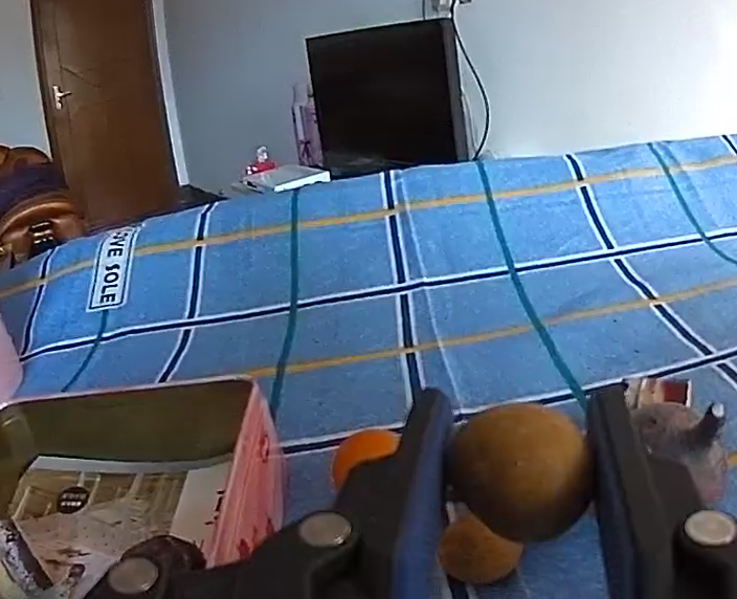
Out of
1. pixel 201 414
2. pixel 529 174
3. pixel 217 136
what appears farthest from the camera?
pixel 217 136

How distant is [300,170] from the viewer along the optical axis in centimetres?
242.3

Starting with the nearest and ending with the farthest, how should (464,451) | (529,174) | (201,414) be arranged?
(464,451)
(201,414)
(529,174)

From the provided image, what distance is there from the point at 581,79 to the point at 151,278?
1.317 metres

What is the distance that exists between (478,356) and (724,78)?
1.162 meters

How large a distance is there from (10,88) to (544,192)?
418.1 centimetres

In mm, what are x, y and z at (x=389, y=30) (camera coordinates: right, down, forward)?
(39, -785, 1774)

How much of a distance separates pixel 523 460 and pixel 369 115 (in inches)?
79.25

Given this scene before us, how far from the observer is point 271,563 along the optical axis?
0.078m

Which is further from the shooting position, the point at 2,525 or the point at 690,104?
the point at 690,104

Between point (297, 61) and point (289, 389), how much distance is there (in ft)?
8.293

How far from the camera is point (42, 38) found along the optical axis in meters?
3.634

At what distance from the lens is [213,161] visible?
3.970m

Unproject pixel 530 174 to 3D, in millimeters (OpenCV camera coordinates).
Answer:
(131, -102, 505)

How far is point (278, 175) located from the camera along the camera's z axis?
240.2 centimetres

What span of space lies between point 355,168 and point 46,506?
1999 mm

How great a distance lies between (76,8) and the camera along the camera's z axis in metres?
3.717

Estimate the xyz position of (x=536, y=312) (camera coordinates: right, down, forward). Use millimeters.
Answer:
(104, 9, 390)

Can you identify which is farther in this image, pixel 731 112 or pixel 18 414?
pixel 731 112

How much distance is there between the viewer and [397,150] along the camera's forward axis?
1.959m

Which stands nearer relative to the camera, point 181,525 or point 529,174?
point 181,525

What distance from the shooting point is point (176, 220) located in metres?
0.519

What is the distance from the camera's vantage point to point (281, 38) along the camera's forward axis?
8.864 feet
